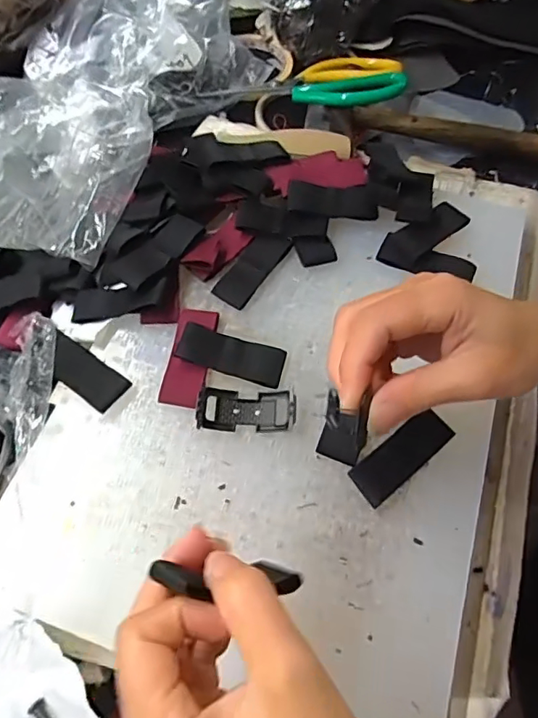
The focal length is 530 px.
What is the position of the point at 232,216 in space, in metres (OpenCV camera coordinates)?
(-0.027, -0.106, 0.383)

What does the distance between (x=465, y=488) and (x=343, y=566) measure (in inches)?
3.25

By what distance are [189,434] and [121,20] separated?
38.5 centimetres

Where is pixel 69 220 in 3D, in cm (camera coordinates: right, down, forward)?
(-13.5, -9.5, 35.8)

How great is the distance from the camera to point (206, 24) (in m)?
0.479

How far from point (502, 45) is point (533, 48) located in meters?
0.036

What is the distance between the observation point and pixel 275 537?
302 millimetres

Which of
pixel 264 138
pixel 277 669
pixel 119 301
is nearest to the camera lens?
pixel 277 669

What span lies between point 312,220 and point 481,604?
26.1 centimetres

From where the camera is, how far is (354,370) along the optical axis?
0.231 m

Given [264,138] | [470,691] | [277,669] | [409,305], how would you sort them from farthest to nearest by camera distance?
[264,138]
[470,691]
[409,305]
[277,669]

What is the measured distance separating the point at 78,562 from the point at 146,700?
13.5cm

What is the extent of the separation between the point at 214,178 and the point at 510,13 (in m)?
0.434

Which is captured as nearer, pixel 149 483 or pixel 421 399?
pixel 421 399

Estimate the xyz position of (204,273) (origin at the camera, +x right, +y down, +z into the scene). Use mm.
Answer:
(-44, -60, 362)

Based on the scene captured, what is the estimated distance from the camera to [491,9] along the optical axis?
1.740ft

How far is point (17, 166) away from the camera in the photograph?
417 mm

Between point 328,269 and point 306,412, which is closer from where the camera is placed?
point 306,412

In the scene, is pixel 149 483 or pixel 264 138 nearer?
pixel 149 483

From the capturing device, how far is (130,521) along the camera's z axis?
0.308m

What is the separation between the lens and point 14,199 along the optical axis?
1.335ft

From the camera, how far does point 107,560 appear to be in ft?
0.985

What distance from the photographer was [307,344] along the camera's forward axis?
0.349 meters
